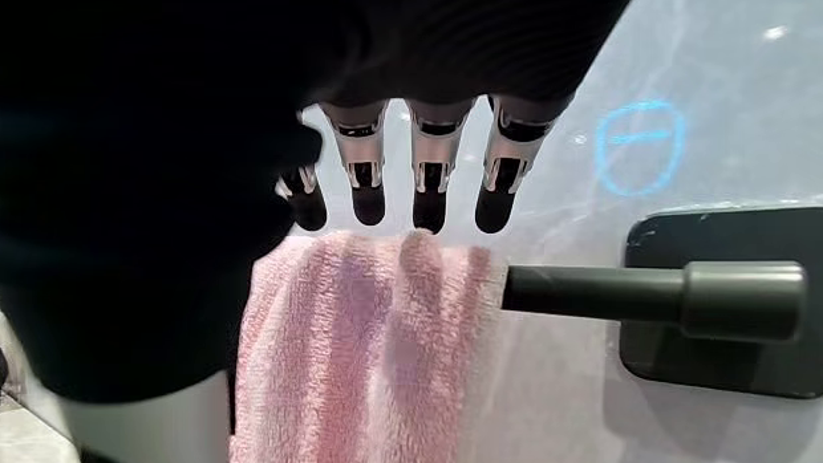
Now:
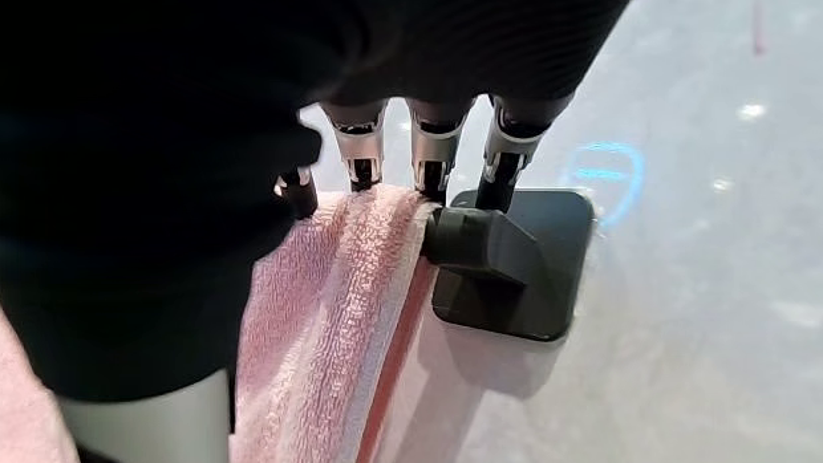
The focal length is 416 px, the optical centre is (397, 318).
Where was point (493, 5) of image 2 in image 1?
on the gripper
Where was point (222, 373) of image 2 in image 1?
on the gripper
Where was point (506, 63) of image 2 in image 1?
on the gripper
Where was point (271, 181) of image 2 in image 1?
on the gripper
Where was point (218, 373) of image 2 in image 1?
on the gripper
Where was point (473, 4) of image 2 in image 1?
on the gripper
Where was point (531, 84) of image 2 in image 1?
on the gripper
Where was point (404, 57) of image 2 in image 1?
on the gripper
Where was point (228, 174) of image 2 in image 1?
on the gripper
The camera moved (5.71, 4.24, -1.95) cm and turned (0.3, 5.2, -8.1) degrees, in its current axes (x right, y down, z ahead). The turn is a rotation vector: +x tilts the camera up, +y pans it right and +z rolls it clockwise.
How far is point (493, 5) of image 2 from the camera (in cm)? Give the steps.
In image 1: it moves with the camera, so can't triangulate
Depth ≈ 6.8 cm
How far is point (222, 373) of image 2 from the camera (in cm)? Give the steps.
In image 1: it moves with the camera, so can't triangulate
Depth ≈ 6.2 cm
